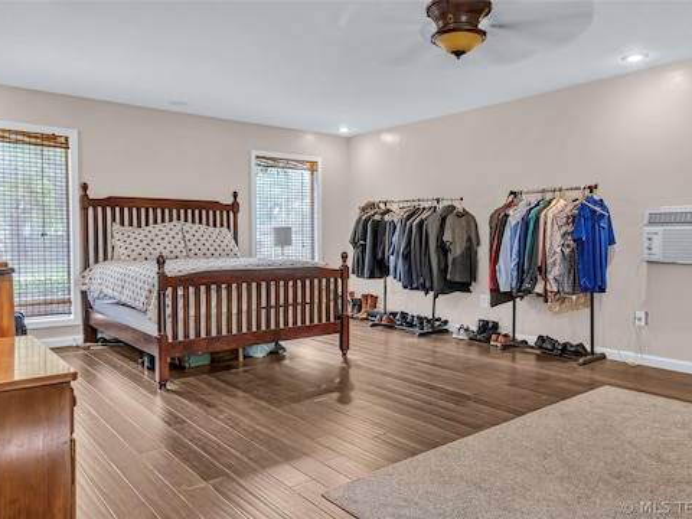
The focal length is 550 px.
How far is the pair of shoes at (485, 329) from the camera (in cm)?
570.3
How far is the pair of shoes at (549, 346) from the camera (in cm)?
505.9
